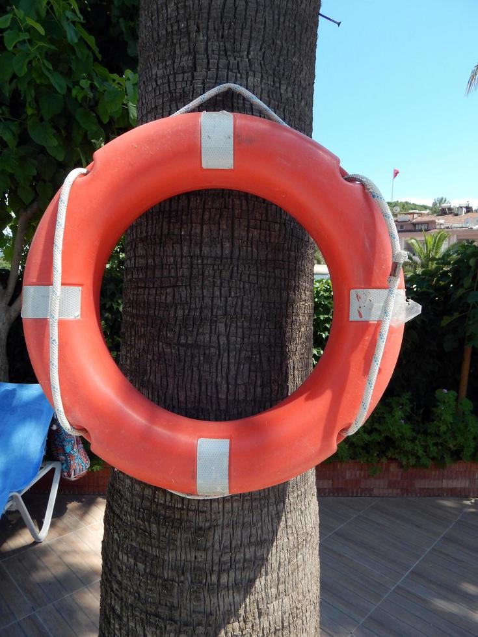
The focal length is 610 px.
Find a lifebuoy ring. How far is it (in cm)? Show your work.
Location: (87, 258)
Opposite edges: (196, 492), (222, 112)
Size in the image = √((222 − 196)² + (492 − 112)²) = 381 px
True size ≈ 73.3 cm
Distance = focal length × true size ÷ size in the image = 610 × 73.3 ÷ 381 = 117.4 cm
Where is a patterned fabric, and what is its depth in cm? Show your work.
Location: (68, 453)
Opposite edges: (53, 425), (82, 476)
Size in the image = √((82 − 53)² + (476 − 425)²) = 59 px
True size ≈ 23.4 cm
Distance = focal length × true size ÷ size in the image = 610 × 23.4 ÷ 59 = 241.9 cm
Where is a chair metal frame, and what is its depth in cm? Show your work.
Location: (52, 498)
Opposite edges: (28, 529), (51, 460)
Size in the image = √((51 − 28)² + (529 − 460)²) = 73 px
True size ≈ 27.5 cm
Distance = focal length × true size ÷ size in the image = 610 × 27.5 ÷ 73 = 229.8 cm
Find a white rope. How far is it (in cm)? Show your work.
Location: (57, 299)
Opposite edges: (61, 426), (75, 168)
Size in the image = √((75 − 61)² + (426 − 168)²) = 258 px
True size ≈ 48.4 cm
Distance = focal length × true size ÷ size in the image = 610 × 48.4 ÷ 258 = 114.4 cm
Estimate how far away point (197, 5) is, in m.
1.192
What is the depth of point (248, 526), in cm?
124.5
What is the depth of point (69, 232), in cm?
116.9
